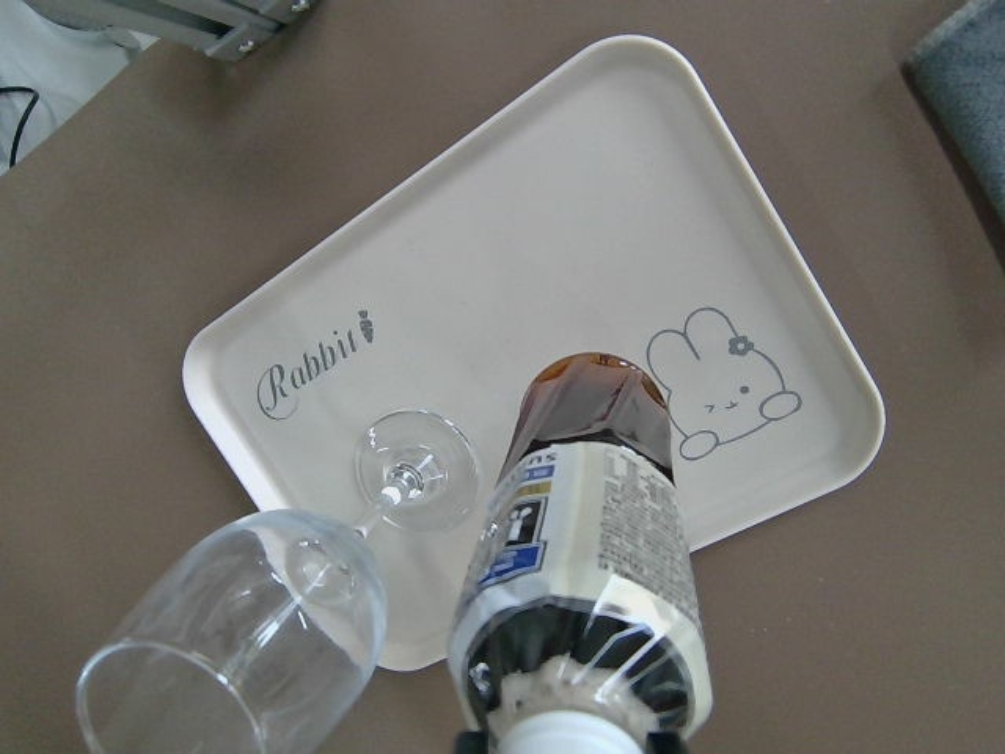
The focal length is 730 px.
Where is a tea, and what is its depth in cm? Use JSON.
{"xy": [586, 519], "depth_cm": 16.1}
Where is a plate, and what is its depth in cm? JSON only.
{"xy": [628, 204], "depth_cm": 32.9}
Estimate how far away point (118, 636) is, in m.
0.209
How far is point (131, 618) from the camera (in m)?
0.217
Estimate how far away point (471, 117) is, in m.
0.337
